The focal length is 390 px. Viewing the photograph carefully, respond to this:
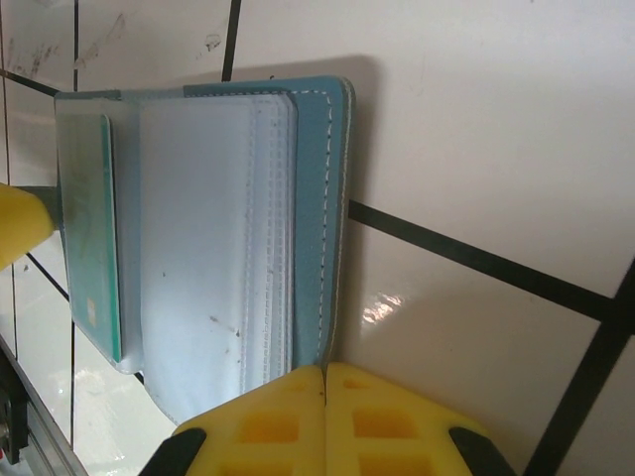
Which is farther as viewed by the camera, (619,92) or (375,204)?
(375,204)

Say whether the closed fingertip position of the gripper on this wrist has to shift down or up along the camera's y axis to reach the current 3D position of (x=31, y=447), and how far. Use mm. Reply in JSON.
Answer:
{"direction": "down", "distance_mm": 119}

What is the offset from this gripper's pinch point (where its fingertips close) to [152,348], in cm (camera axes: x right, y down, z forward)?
(-5.5, 0.0, 3.2)

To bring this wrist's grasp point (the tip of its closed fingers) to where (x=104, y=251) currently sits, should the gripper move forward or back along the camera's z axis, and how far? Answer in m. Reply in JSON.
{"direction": "forward", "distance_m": 0.038}

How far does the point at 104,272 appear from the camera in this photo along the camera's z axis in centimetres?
13.3

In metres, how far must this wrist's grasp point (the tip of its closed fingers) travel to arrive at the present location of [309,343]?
0.015

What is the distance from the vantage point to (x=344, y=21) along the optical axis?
8.1 centimetres

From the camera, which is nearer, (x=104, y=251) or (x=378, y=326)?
(x=378, y=326)

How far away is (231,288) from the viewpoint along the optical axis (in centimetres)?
9.4

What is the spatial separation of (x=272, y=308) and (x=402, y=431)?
0.036 metres

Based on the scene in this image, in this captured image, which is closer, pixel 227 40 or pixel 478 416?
pixel 478 416

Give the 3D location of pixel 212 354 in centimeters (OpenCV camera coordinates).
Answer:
(-2.8, 3.0, 10.4)

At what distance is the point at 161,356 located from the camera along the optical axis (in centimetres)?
12.2

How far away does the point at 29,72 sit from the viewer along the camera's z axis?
196 millimetres

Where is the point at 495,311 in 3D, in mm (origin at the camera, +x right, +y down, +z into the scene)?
(32, 12, 69)

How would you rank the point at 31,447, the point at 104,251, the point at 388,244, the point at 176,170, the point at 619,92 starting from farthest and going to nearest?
the point at 31,447 → the point at 104,251 → the point at 176,170 → the point at 388,244 → the point at 619,92

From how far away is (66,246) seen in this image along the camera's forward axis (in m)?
0.155

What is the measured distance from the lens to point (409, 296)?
3.13 inches

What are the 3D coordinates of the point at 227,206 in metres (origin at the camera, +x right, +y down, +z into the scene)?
(-0.021, -0.008, 0.090)

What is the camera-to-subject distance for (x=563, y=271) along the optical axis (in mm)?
62

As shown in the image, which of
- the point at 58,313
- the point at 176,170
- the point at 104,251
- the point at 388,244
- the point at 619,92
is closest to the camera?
the point at 619,92

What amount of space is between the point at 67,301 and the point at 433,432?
20.4cm

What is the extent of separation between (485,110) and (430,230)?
23 millimetres

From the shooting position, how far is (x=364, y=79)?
0.080m

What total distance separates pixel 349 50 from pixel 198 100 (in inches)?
1.46

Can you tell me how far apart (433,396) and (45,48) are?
21.7 cm

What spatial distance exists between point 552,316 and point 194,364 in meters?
0.089
